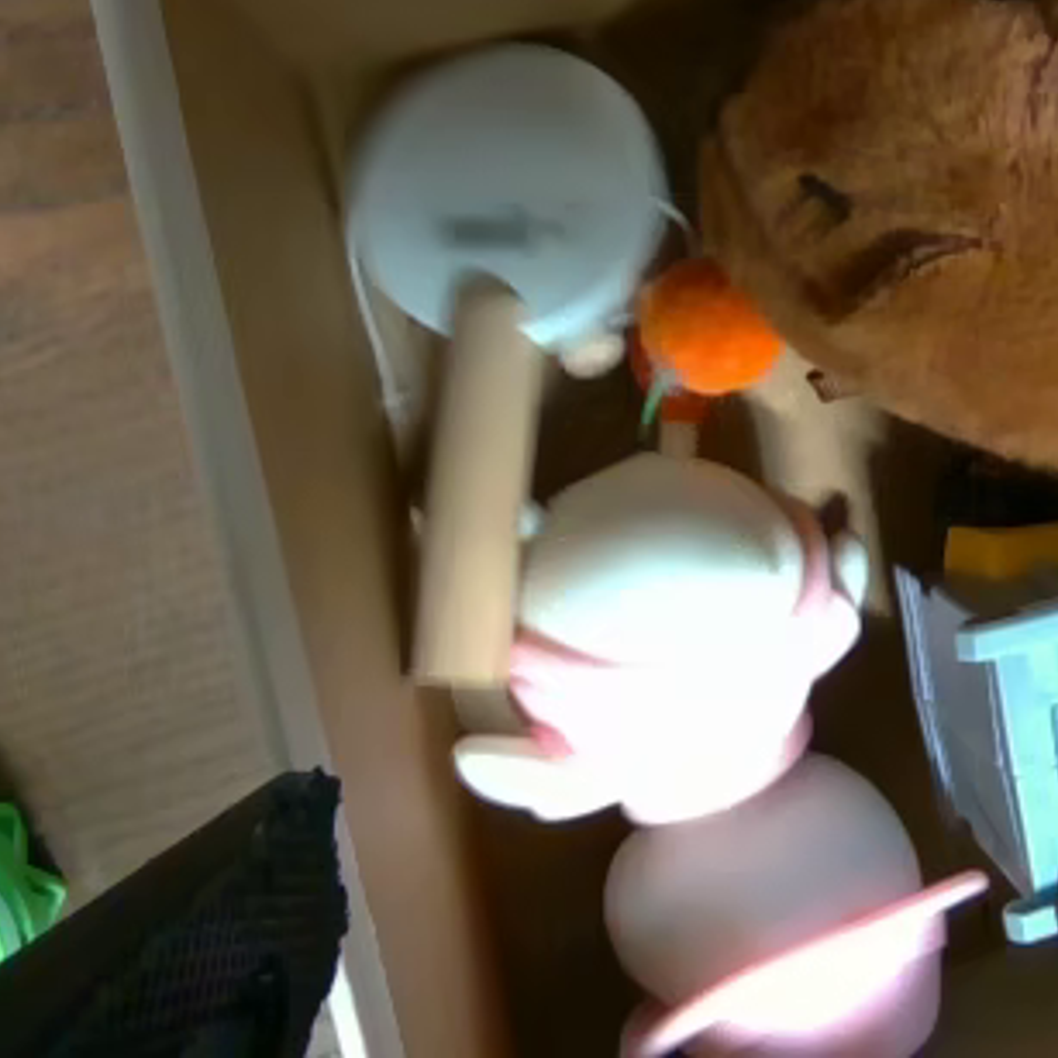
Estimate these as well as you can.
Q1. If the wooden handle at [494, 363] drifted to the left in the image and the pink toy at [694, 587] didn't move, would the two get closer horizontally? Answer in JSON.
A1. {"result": "no"}

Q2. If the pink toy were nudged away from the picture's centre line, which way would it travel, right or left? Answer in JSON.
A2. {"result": "right"}

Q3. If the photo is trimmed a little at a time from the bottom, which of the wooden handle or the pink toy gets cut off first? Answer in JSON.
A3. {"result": "the pink toy"}

